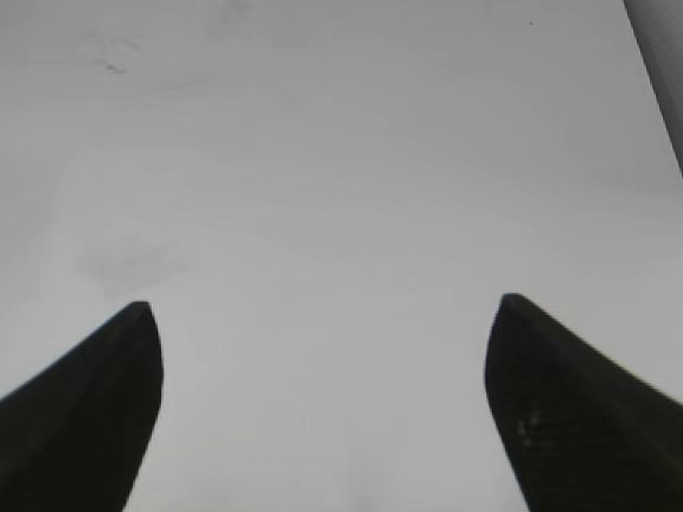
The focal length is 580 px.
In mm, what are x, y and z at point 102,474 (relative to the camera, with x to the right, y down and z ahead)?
(-38, 34, 94)

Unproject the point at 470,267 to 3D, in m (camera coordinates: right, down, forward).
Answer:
(0.081, 0.007, 0.367)

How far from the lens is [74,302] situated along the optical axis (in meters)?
0.338

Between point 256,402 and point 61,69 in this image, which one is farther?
point 61,69

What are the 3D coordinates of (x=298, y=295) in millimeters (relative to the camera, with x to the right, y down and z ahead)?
(-26, 24, 351)

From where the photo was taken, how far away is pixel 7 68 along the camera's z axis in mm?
404

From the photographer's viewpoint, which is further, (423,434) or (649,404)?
(423,434)

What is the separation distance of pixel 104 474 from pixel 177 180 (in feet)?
0.990

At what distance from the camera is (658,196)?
40.0 centimetres

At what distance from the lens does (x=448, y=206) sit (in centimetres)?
38.4

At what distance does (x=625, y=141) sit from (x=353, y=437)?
28.3 cm

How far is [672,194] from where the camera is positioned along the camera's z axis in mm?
401

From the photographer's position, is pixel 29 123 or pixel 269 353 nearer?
pixel 269 353

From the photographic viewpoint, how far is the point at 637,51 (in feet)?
1.491

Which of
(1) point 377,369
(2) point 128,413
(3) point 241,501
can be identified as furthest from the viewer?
(1) point 377,369

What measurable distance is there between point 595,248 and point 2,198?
376 mm

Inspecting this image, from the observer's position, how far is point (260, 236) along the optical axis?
365mm

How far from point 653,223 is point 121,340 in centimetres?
38.2

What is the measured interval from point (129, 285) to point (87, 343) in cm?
25.9

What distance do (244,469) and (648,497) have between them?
26.7cm

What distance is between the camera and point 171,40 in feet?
1.393

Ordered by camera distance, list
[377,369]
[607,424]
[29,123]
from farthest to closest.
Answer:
[29,123] → [377,369] → [607,424]

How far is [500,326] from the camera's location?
116 millimetres
